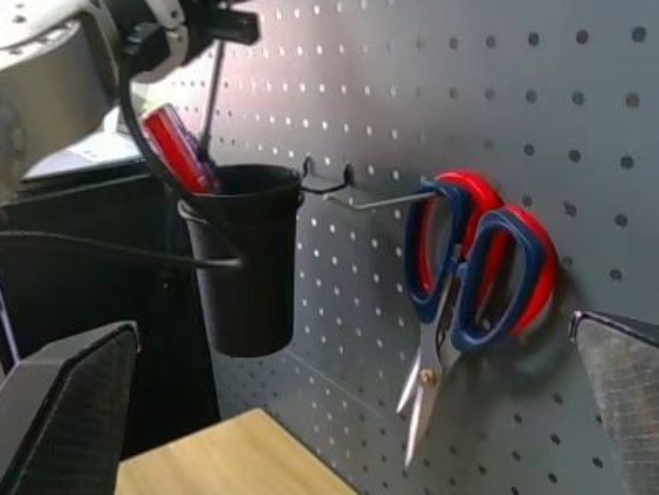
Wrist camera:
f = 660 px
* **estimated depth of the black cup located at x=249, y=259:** 41.3 cm
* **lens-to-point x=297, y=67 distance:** 46.0 cm
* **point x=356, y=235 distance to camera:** 44.3 cm
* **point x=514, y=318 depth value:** 31.9 cm
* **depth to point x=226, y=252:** 41.2 cm
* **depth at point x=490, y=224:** 31.8 cm
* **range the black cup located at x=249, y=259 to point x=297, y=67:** 14.4 cm
